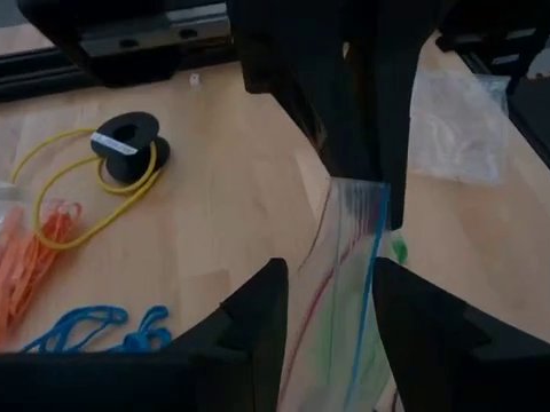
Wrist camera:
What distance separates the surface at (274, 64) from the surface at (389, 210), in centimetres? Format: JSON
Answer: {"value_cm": 6.4}
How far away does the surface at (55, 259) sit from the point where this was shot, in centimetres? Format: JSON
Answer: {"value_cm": 35.0}
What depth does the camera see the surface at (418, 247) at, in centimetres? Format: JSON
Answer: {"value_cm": 32.3}
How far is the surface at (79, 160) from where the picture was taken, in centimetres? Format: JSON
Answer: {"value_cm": 42.0}
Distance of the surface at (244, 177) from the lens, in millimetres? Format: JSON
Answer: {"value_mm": 386}
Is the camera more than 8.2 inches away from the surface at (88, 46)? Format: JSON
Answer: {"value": false}
